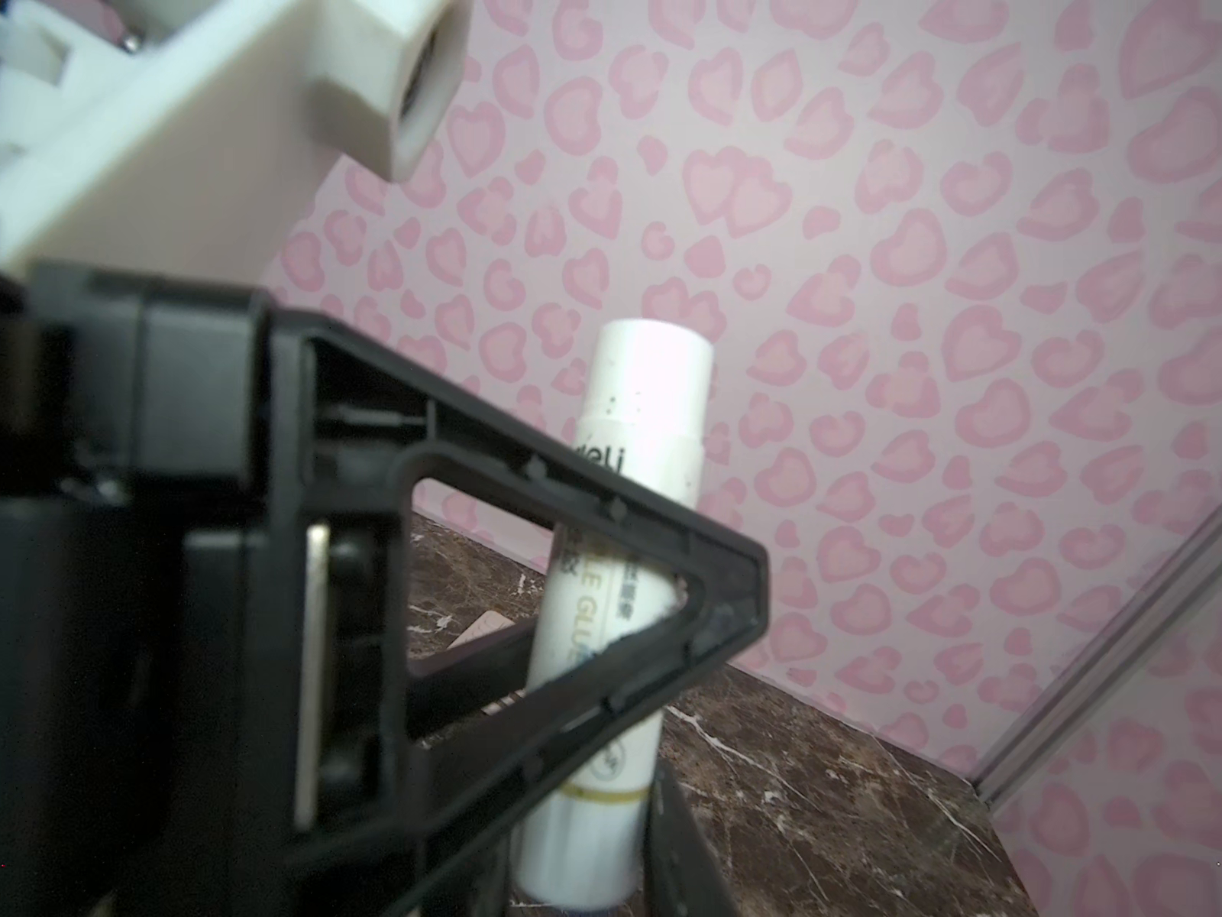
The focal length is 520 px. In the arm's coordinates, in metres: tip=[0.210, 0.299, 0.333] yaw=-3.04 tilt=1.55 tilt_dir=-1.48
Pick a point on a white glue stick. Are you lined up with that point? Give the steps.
White glue stick: at (638, 428)
Where the gripper would land if lowered straight down: (565, 753)
Error right in the image ≈ -0.004 m
Error up in the image ≈ 0.021 m
Image right, in the arm's axes = (cos(yaw), sin(yaw)) = (cos(-3.04), sin(-3.04)) = (-0.995, -0.101)
Image up, in the arm's axes = (-sin(yaw), cos(yaw)) = (0.101, -0.995)
Move = error right × image right + error up × image up = -0.004 × (-0.995, -0.101) + 0.021 × (0.101, -0.995) = (0.006, -0.020) m
New position = tip + move = (0.210, 0.299) + (0.006, -0.020) = (0.216, 0.279) m
Distance to move = √(0.006² + (-0.020)²) = 0.021 m
Lined up (within 0.02 m)? 0.021 ≥ 0.02, so no
